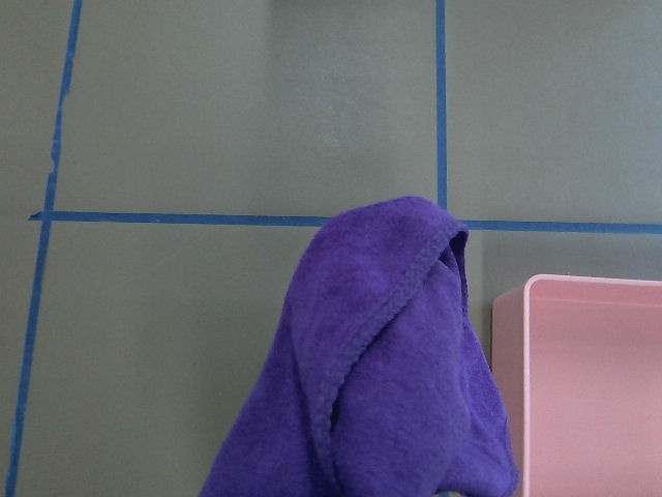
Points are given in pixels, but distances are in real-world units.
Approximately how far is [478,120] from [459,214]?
0.105 m

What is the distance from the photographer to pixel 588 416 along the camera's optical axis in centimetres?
45.6

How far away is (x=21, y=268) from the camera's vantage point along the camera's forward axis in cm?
48.0

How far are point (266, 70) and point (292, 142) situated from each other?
85mm

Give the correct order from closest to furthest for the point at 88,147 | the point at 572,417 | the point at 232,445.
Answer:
the point at 232,445, the point at 572,417, the point at 88,147

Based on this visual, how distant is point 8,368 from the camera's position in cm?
46.6

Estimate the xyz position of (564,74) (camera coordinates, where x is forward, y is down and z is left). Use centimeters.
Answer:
(51.3, -18.6, -25.1)

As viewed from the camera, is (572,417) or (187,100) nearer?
(572,417)

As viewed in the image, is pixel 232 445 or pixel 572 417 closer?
pixel 232 445

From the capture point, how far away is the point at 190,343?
471mm

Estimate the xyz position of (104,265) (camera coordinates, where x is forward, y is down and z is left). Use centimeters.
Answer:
(48.2, 1.9, 22.8)

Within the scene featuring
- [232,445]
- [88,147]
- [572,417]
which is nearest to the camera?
[232,445]

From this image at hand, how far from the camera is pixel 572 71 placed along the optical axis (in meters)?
0.514

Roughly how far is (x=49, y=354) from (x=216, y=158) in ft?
0.837

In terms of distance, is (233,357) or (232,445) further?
(233,357)

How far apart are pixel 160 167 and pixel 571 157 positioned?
0.429m

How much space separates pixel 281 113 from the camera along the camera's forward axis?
50.6 centimetres

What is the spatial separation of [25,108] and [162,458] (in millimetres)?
389

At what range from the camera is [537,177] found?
497 millimetres

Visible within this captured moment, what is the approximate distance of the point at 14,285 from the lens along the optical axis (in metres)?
0.478

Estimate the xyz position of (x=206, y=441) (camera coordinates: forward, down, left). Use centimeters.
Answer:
(45.8, 18.7, 12.0)

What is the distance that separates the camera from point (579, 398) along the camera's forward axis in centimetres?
45.9

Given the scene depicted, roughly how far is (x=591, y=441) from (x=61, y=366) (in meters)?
0.517
